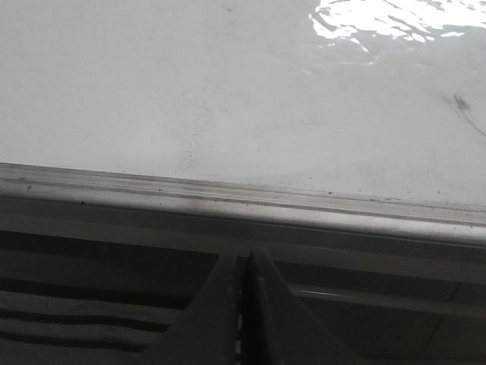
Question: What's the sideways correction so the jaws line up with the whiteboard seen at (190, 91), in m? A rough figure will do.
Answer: Roughly 0.03 meters left.

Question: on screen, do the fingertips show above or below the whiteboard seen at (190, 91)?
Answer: The fingertips appear below the whiteboard seen at (190, 91) in the image.

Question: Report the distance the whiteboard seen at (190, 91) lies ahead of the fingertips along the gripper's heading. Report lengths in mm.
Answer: 122 millimeters forward.

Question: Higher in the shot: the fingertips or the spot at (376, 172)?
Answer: The spot at (376, 172) is higher in the shot.

